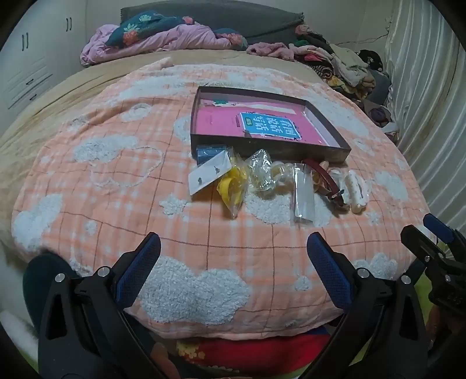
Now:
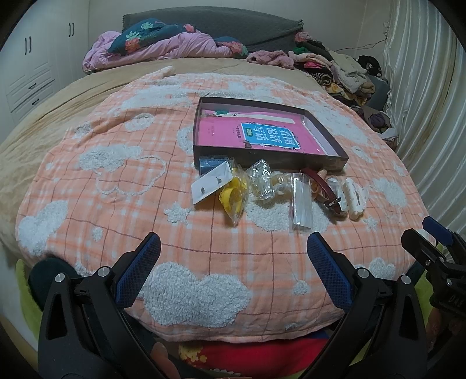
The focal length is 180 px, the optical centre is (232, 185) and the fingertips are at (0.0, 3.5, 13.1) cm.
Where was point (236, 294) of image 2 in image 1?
[235, 290]
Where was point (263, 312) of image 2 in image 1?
[263, 309]
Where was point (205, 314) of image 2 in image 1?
[202, 311]
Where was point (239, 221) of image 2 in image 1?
[238, 213]
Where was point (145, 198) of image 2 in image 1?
[140, 190]
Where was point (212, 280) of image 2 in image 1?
[210, 276]
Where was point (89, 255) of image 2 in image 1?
[83, 250]
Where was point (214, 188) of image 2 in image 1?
[212, 178]
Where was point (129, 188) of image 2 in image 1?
[123, 179]
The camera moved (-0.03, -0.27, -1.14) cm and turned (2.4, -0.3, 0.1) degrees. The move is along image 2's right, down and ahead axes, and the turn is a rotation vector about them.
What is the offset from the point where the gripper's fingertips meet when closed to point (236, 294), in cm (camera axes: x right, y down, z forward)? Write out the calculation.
Same point in image 1: (235, 290)
Lens distortion: too large to triangulate
Depth by eye: about 18.2 cm
Right of the camera: about 0.5 cm
Down from the camera: about 12.6 cm
Offset = (right, down, depth) - fingertips = (0.5, 12.6, 18.2) - (0.0, 3.5, 13.1) = (0.5, 9.1, 5.1) cm
Would closing now pinch that exact spot? no
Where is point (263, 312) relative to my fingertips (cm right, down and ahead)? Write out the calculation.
Same point in image 1: (263, 309)
Lens distortion: too large to triangulate
Depth by eye: about 17.9 cm
Right of the camera: about 3.8 cm
Down from the camera: about 15.7 cm
Offset = (right, down, depth) - fingertips = (3.8, 15.7, 17.9) - (0.0, 3.5, 13.1) = (3.8, 12.2, 4.8) cm
Would closing now pinch that exact spot? no
